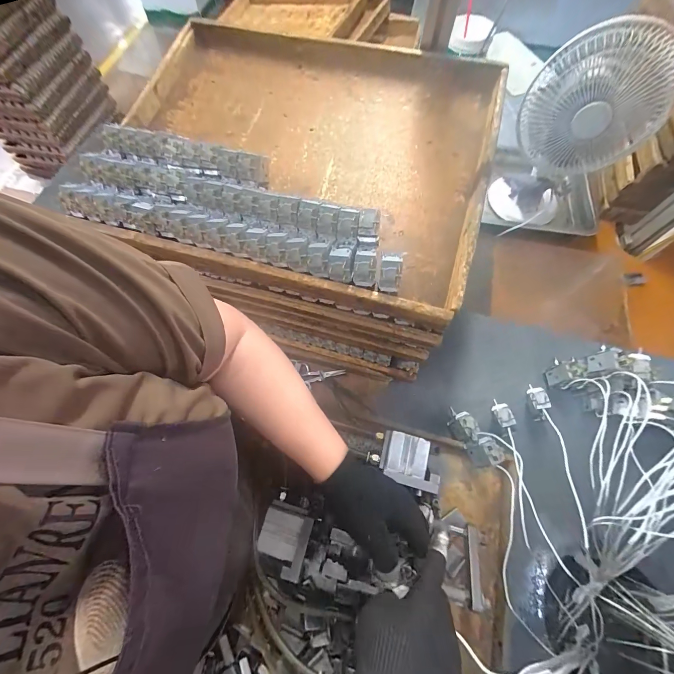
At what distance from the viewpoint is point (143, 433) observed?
19.3cm

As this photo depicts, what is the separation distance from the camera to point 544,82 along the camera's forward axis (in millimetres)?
527

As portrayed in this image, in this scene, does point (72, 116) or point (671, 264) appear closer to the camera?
point (671, 264)

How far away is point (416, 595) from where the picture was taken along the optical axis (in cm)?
26.7

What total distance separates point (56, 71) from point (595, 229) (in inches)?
89.19

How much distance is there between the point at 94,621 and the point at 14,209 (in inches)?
9.04

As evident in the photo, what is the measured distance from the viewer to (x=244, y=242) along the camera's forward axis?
0.344 m

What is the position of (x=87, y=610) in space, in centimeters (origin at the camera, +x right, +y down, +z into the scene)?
(-13.8, 15.2, 17.3)

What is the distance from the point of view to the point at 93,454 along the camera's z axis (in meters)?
0.168

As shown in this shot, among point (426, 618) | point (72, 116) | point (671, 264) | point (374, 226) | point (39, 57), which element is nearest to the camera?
point (426, 618)

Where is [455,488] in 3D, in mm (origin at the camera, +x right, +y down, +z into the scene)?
(184, 235, 482)

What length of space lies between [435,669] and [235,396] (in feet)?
0.893

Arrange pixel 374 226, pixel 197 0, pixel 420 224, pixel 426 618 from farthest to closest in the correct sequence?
pixel 197 0
pixel 420 224
pixel 374 226
pixel 426 618

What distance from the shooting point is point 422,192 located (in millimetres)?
414

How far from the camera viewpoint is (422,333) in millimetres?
398

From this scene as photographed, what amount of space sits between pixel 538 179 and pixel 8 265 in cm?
87.2

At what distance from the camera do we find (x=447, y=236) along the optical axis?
0.390 metres

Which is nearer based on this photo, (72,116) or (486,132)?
(486,132)

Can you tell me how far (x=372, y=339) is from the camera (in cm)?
46.4

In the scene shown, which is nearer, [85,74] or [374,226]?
[374,226]

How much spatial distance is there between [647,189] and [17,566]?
1029 mm

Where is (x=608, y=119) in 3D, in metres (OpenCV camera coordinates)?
(0.443, -0.354, 0.508)

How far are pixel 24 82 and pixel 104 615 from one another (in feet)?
7.046
